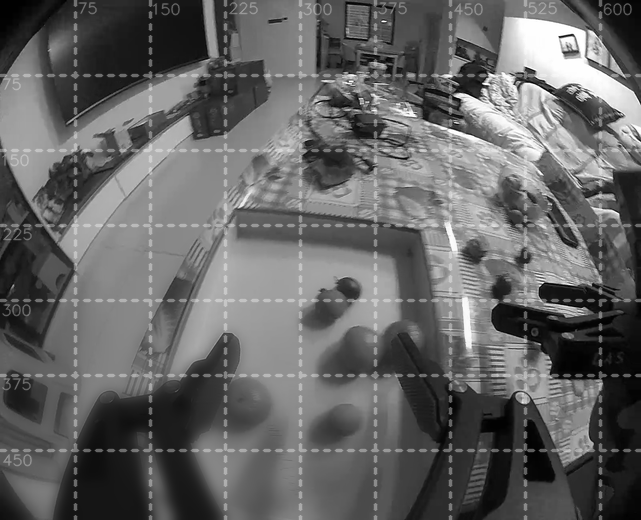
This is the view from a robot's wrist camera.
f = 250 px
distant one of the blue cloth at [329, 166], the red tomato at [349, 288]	The blue cloth.
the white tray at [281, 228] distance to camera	0.27 m.
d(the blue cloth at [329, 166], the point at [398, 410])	0.34 m.
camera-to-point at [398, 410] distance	0.17 m.
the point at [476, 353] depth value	0.20 m.
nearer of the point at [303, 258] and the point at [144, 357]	The point at [144, 357].
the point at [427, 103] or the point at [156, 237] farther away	The point at [156, 237].
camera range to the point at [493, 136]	1.20 m.
